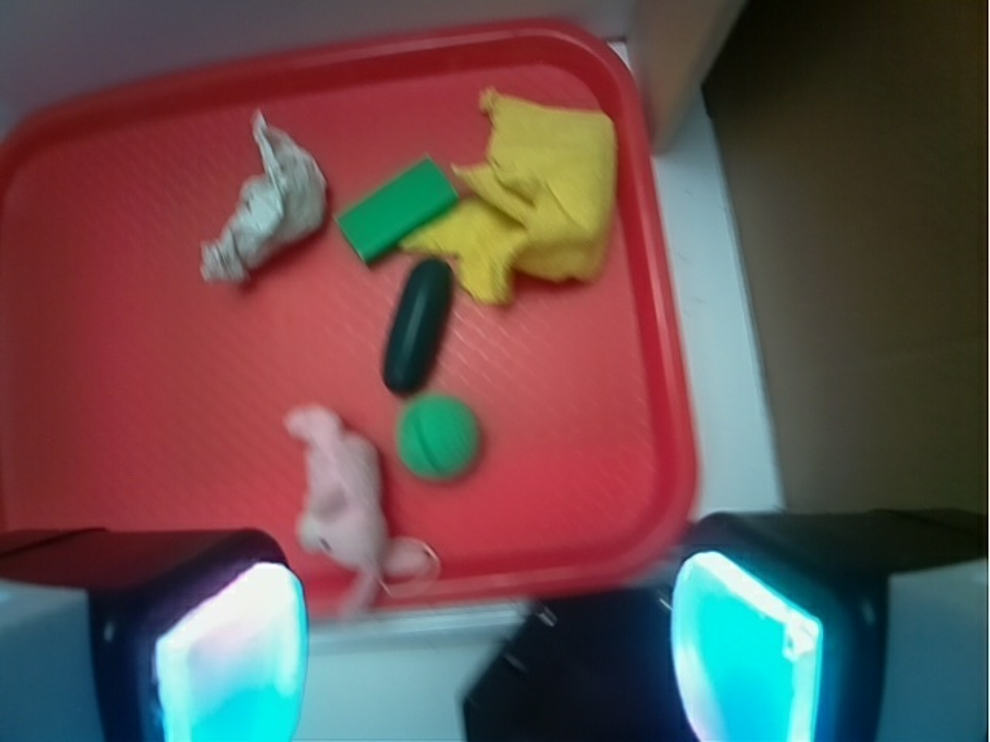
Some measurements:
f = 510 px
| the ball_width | 4.0 centimetres. |
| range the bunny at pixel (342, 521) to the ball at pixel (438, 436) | 6.0 centimetres. |
